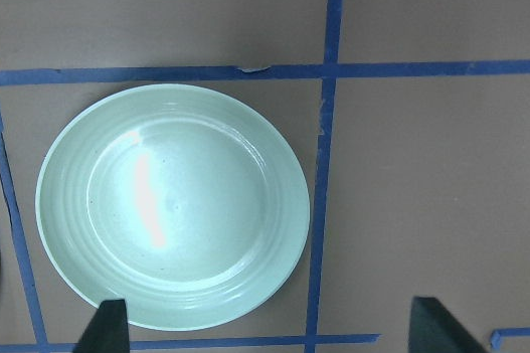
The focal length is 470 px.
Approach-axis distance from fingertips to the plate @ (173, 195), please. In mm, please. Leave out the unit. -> 198
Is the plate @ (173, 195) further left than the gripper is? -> yes
